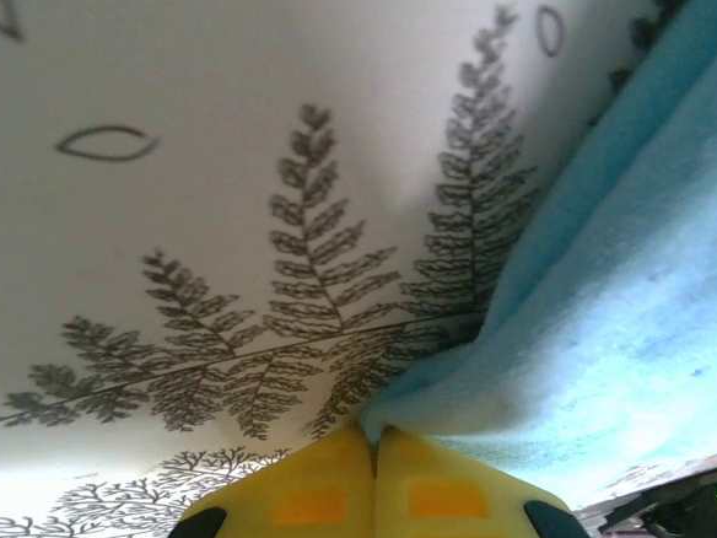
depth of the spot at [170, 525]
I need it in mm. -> 99 mm.
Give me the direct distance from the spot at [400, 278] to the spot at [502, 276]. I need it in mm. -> 16 mm.
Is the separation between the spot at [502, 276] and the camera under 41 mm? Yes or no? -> No.
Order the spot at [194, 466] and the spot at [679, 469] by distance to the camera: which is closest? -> The spot at [194, 466].
